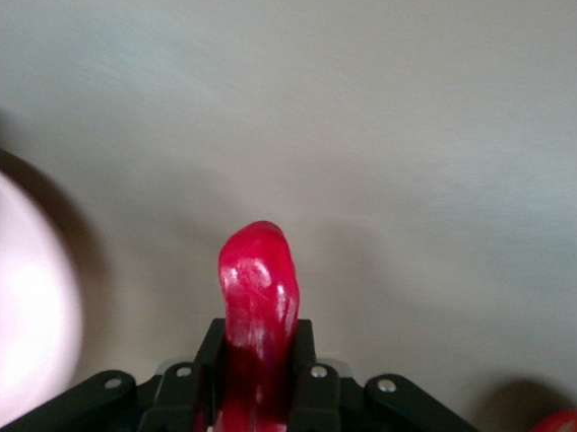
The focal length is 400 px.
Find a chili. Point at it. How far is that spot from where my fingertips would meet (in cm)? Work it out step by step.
Where the fingertips would meet: pixel (260, 357), depth ≈ 16.4 cm
Chili: pixel (257, 342), depth ≈ 13.1 cm
Ahead = object depth - fingertip depth = 13.1 - 16.4 = -3.3 cm
Right of the fingertips ≈ 0.1 cm
Down from the fingertips ≈ -1.8 cm
Straight-line distance = √(ahead² + right² + down²) = √((-3.3)² + 0.1² + (-1.8)²) = 3.8 cm
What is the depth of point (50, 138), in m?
0.232
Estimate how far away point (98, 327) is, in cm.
25.3
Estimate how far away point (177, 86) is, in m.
0.222
